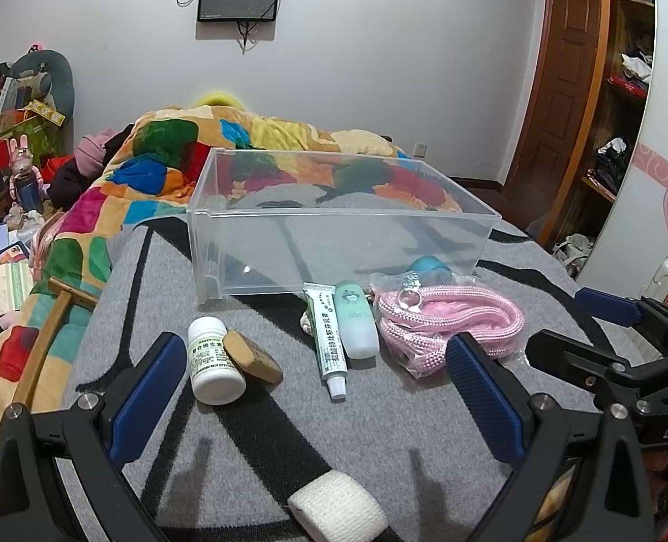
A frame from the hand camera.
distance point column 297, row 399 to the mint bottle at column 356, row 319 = 0.065 m
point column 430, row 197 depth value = 0.352 m
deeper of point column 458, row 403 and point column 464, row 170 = point column 464, row 170
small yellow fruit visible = no
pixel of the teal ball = column 427, row 265
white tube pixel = column 327, row 338
